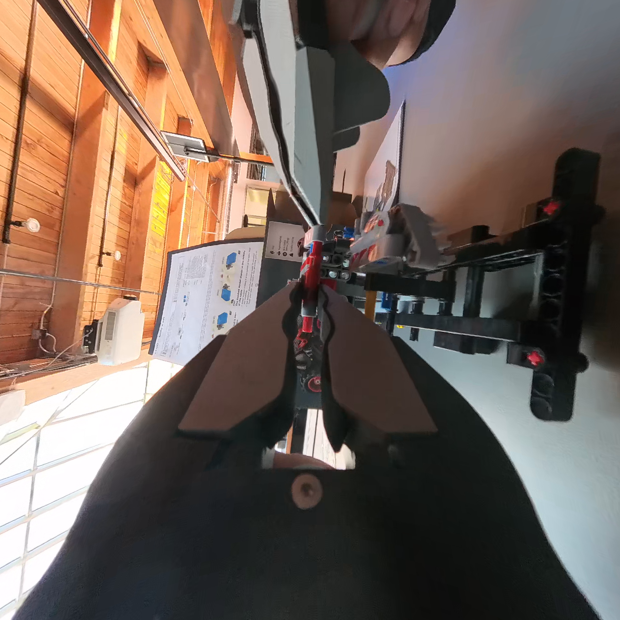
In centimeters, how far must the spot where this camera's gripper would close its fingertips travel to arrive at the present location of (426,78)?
22.7

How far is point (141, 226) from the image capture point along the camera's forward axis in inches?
166.64

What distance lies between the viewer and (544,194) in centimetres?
10.7

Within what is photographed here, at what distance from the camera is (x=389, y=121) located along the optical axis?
31.9cm

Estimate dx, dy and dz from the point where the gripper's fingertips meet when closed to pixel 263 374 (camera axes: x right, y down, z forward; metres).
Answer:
(-0.014, 0.035, -0.073)

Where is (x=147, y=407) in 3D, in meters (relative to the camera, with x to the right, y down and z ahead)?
(-0.043, 0.026, 0.069)

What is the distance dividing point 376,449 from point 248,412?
3.3cm

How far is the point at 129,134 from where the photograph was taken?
3.92 meters

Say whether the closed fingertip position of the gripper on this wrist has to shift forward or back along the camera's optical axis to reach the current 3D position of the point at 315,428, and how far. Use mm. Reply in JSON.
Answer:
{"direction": "forward", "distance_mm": 434}

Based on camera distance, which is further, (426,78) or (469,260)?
(426,78)

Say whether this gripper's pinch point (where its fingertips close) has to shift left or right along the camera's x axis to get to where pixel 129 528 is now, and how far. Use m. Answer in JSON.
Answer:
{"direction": "left", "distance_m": 0.031}

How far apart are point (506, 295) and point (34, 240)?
3918 mm

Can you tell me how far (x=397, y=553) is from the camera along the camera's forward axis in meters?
0.04

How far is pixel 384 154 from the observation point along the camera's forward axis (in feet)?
1.04

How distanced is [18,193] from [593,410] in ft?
12.67

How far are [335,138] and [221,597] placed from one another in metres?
0.18

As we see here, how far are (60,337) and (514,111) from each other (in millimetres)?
4061

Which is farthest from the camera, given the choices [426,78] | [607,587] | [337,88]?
[426,78]

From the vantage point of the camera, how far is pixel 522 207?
0.12 m

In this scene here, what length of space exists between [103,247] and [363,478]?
15.435 ft

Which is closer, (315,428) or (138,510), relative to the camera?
(138,510)

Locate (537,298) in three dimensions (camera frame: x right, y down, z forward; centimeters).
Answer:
(7.6, -0.4, 8.6)

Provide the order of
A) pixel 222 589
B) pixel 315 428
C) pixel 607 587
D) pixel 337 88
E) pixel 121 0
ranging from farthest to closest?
1. pixel 121 0
2. pixel 315 428
3. pixel 337 88
4. pixel 607 587
5. pixel 222 589

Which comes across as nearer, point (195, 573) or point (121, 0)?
point (195, 573)

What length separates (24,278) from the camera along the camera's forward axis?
258.8 cm

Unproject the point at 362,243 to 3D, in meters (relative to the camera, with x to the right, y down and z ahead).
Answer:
(0.023, -0.030, 0.116)

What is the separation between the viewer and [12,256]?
8.076ft
